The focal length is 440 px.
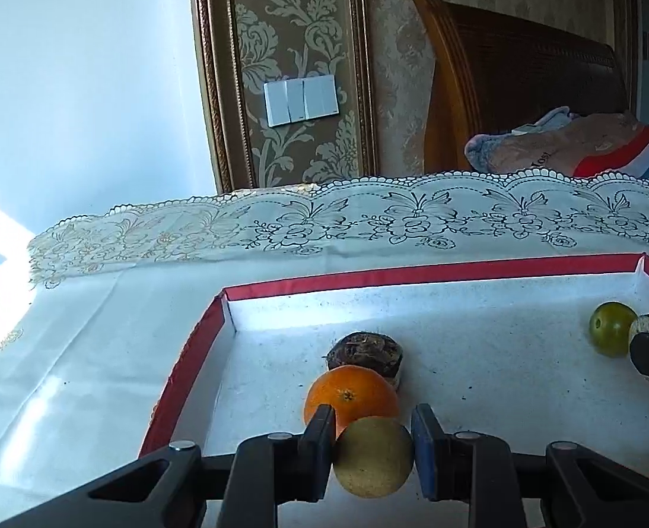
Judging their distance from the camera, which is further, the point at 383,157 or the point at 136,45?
the point at 383,157

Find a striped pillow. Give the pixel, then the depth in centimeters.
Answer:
[615, 148], 115.7 centimeters

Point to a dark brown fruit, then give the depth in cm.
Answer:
(367, 353), 22.9 cm

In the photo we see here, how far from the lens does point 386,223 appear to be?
457 millimetres

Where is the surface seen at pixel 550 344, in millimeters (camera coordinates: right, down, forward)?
(140, 48, 247)

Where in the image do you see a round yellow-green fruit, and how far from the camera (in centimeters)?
(373,457), 11.8 centimeters

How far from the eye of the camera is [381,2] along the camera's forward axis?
3.219 feet

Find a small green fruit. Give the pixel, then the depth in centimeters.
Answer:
[612, 328], 21.8 centimeters

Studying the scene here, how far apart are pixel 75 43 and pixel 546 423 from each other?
2.781ft

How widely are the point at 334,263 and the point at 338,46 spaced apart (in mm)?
703

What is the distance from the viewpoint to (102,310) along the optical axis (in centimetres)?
35.6

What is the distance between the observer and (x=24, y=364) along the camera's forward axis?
294 millimetres

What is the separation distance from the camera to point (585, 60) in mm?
1638

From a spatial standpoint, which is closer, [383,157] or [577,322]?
[577,322]

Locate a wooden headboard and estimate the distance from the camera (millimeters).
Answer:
[514, 86], 1232 millimeters

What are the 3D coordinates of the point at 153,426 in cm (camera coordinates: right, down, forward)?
(-8.1, 7.3, 18.5)

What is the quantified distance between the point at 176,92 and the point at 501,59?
969mm

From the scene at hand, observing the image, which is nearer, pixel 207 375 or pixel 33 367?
pixel 207 375

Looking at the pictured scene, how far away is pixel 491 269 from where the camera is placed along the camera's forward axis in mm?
285

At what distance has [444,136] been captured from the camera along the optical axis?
1145 millimetres

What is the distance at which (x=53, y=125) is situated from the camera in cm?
65.6

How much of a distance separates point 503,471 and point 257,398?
18.3cm
